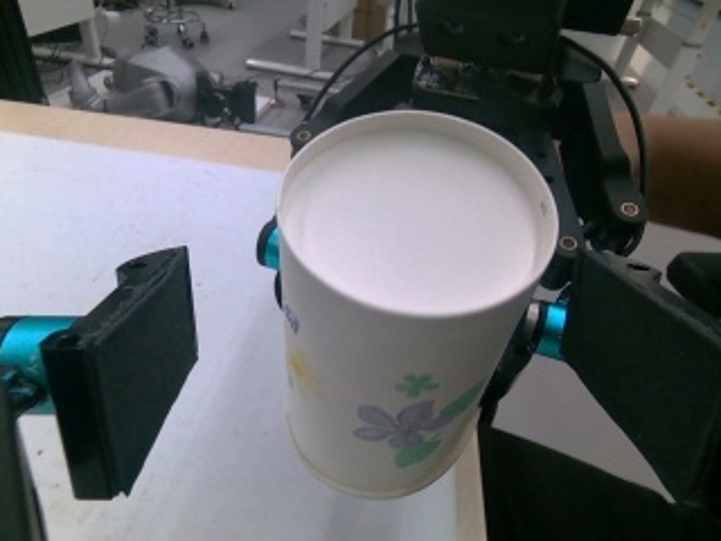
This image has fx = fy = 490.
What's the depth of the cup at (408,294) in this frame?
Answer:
around 9.2 cm
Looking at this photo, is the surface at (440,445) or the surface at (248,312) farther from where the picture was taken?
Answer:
the surface at (248,312)
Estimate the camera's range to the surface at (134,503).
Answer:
around 21.2 cm
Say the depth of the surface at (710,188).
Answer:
around 27.5 cm
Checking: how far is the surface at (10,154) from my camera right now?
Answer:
around 43.6 cm
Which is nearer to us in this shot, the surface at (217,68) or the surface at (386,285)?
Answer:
the surface at (386,285)
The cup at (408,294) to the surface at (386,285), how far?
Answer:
around 0.5 cm
